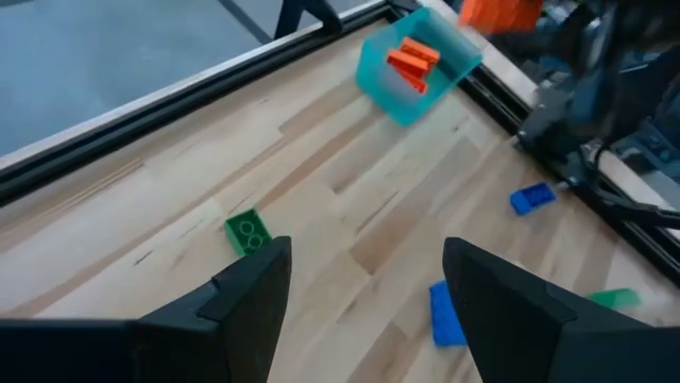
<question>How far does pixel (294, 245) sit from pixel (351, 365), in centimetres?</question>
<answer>Somewhere around 12.9 centimetres.</answer>
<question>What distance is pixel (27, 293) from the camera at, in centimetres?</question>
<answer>Pixel (27, 293) sits about 26.9 centimetres away.</answer>
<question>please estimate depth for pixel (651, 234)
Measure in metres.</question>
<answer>The camera is 0.553 metres from pixel (651, 234).</answer>
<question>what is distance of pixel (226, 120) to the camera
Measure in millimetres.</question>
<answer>Around 402 millimetres.</answer>
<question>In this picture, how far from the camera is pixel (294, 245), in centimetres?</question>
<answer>36.2 centimetres or so.</answer>
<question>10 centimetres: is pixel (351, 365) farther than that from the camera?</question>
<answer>Yes</answer>
